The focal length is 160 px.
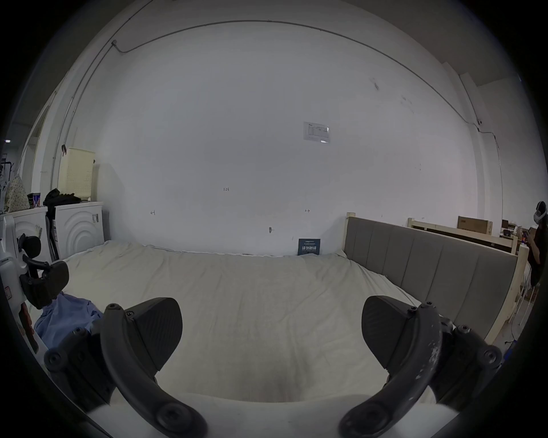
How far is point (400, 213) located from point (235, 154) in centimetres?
161.5

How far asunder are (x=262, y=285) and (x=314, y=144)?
1068 millimetres

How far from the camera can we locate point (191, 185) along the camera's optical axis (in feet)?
3.62

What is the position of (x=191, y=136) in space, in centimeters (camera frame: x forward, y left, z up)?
(105.6, 64.6, 65.1)

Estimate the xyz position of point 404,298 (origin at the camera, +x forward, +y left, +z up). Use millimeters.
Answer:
(462, -524, -318)

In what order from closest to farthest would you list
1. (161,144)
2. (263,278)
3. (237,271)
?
(263,278)
(237,271)
(161,144)

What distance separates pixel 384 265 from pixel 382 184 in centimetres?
90.1

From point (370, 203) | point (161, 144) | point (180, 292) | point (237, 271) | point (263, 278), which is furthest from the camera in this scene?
point (370, 203)

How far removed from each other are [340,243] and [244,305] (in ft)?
3.25

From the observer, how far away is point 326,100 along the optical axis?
112.1 centimetres

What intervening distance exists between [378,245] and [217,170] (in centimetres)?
116.1

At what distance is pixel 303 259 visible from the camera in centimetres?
106.1

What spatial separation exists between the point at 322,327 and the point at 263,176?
1006mm

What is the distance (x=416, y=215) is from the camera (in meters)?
1.32

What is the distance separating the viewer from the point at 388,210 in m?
1.28

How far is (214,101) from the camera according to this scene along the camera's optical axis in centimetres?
103.5

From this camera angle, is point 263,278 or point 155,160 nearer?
point 263,278

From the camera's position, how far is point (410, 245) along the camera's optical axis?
0.54 metres

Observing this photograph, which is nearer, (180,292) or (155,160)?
(180,292)

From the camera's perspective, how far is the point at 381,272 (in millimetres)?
692

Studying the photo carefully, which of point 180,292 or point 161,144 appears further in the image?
point 161,144

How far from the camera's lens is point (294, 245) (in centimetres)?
122.8

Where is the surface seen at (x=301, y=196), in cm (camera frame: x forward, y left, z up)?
(119.5, -20.5, 17.4)
